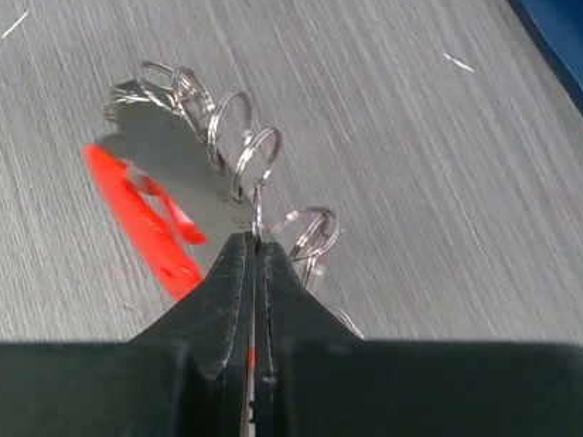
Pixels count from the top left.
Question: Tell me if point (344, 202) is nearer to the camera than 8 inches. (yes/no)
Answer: no

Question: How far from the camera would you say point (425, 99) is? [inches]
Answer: 14.5 inches

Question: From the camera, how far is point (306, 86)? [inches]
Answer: 14.0 inches

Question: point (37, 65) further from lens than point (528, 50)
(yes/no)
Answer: no

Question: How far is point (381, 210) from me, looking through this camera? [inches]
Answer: 13.7 inches

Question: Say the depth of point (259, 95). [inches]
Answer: 13.7 inches

